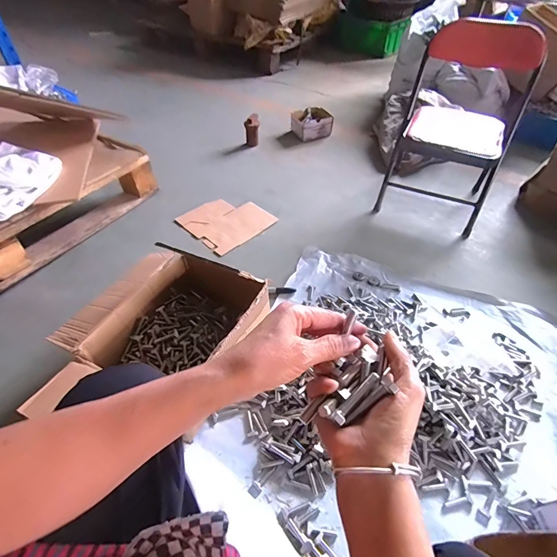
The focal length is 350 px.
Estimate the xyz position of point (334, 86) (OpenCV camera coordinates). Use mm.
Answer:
(343, -1178, 2146)

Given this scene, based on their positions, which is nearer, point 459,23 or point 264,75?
point 459,23

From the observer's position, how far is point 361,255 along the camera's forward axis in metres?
1.107

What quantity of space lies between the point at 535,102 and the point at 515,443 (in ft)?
5.206

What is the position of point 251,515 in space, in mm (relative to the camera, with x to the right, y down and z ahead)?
(-48, 412, 609)

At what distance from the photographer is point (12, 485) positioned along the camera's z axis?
221 millimetres

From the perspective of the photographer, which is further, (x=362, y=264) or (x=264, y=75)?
(x=264, y=75)

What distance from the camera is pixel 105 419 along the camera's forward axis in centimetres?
24.4

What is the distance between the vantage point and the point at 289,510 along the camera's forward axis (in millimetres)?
633

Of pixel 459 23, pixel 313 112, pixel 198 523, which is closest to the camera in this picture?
pixel 198 523

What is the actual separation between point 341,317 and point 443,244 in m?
0.977

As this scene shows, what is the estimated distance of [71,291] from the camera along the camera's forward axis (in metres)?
1.014

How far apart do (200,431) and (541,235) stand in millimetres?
1287

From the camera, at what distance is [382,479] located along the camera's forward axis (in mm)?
243

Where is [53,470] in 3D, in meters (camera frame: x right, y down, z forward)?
(-0.146, 0.125, 0.228)

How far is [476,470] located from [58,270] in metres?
1.177

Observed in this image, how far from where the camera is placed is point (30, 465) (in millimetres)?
224

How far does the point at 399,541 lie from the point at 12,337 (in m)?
1.053

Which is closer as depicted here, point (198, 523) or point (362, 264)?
point (198, 523)

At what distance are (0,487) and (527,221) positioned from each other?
1557 mm

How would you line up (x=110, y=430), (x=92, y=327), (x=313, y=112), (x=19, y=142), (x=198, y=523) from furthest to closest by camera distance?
1. (x=313, y=112)
2. (x=19, y=142)
3. (x=92, y=327)
4. (x=198, y=523)
5. (x=110, y=430)

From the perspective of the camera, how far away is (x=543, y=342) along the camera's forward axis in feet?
2.851

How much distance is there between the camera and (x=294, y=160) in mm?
1586
